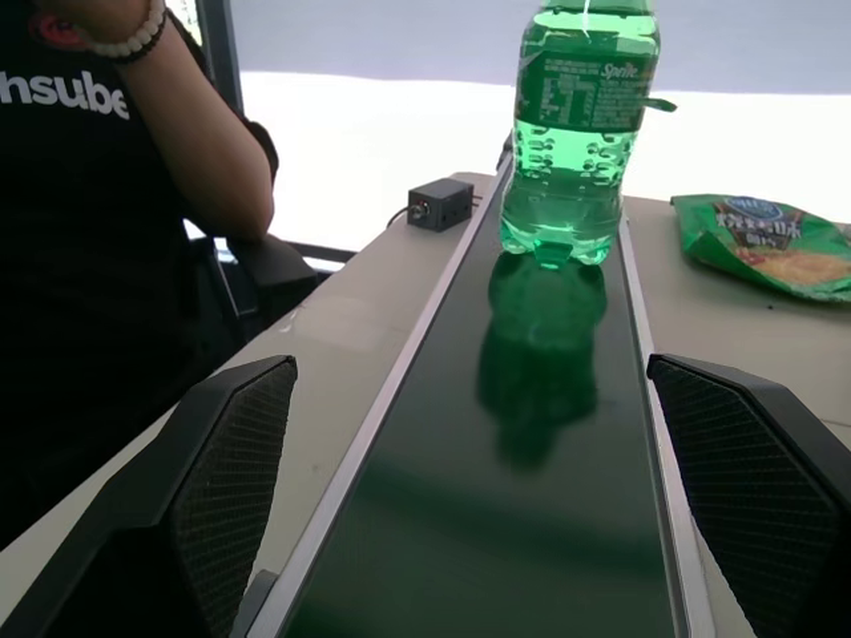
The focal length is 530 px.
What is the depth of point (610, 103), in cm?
24.2
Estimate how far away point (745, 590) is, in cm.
7.3
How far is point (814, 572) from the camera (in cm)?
6.0
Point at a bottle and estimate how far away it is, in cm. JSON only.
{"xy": [589, 52], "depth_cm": 23.3}
